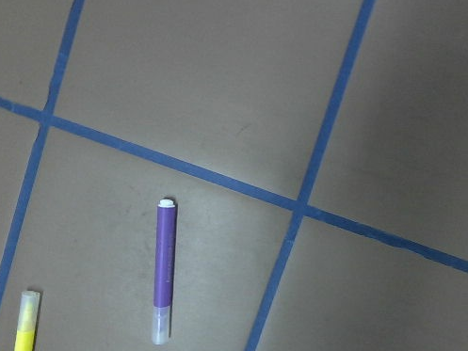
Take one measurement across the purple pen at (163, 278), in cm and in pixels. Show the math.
Physical span ≈ 13.5 cm
Edge pixels: (160, 344), (167, 200)
Apparent span = √((167 - 160)² + (344 - 200)²) = 144 px
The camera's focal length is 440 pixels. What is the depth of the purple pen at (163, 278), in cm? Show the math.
Distance from the camera = focal length × physical span / apparent span = 440 × 13.5 / 144 = 41.2 cm
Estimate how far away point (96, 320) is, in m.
0.416
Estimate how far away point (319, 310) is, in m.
0.406
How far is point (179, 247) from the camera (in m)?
0.405
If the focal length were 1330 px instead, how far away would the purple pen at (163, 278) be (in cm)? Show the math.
Distance from the camera = focal length × physical span / apparent span = 1330 × 13.5 / 144 = 124.7 cm
